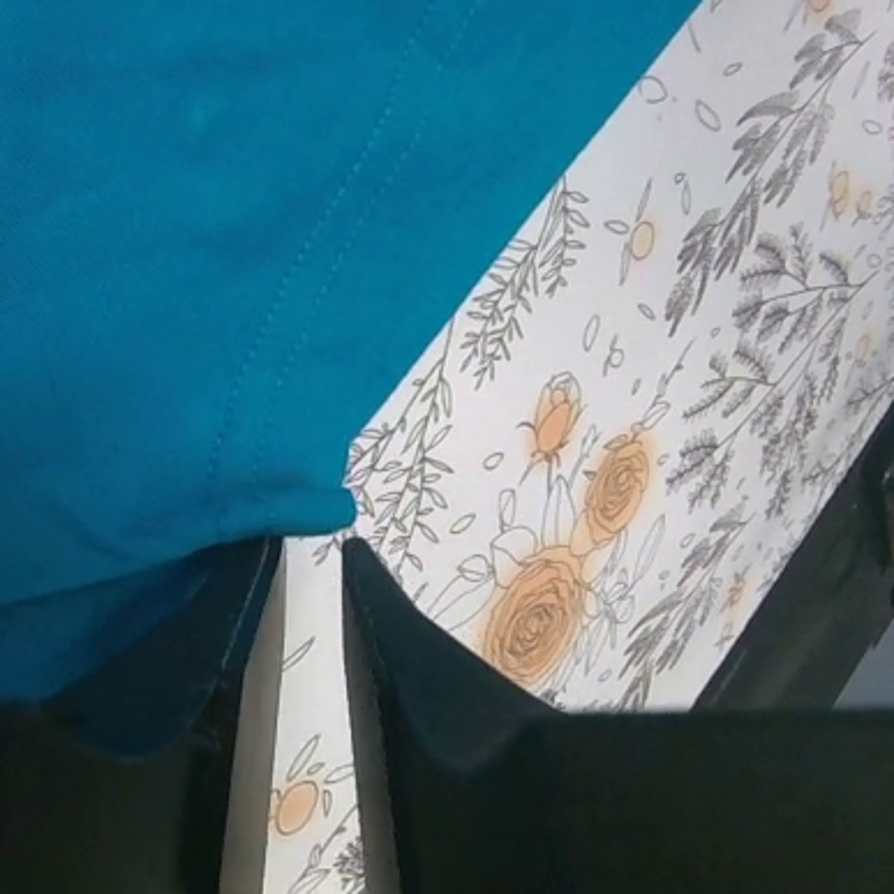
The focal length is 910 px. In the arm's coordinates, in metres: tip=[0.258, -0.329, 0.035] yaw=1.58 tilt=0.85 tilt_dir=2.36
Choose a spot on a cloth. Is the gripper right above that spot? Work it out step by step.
Cloth: at (26, 213)
Where the gripper would land: (283, 540)
Error right in the image ≈ -0.039 m
Error up in the image ≈ 0.055 m
Image right, in the arm's axes = (cos(yaw), sin(yaw)) = (cos(1.58), sin(1.58)) = (-0.009, 1.000)
Image up, in the arm's axes = (-sin(yaw), cos(yaw)) = (-1.000, -0.009)
Move = error right × image right + error up × image up = -0.039 × (-0.009, 1.000) + 0.055 × (-1.000, -0.009) = (-0.055, -0.039) m
New position = tip + move = (0.258, -0.329) + (-0.055, -0.039) = (0.203, -0.368) m
Length of the move = √((-0.055)² + (-0.039)²) = 0.067 m
Lined up (within 0.02 m)? 0.067 ≥ 0.02, so no
